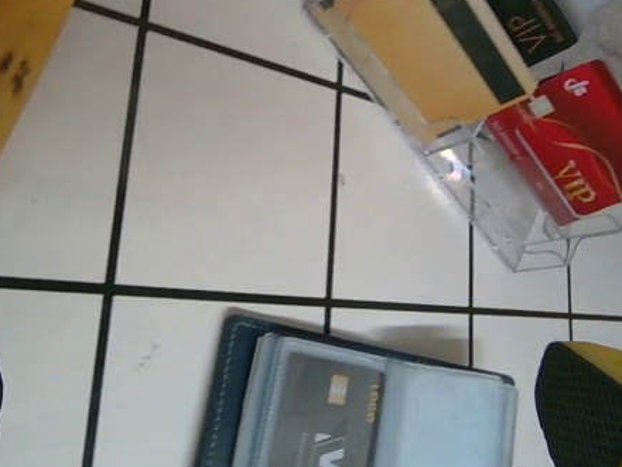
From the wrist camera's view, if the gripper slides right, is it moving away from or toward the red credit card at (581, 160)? toward
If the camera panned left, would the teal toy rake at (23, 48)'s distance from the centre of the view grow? no
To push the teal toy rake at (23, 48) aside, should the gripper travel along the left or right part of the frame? left
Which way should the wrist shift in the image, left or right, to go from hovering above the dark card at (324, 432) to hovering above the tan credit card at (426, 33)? right
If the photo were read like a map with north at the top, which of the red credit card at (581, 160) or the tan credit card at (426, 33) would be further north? the tan credit card
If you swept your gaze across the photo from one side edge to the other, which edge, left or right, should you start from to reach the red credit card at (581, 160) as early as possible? right
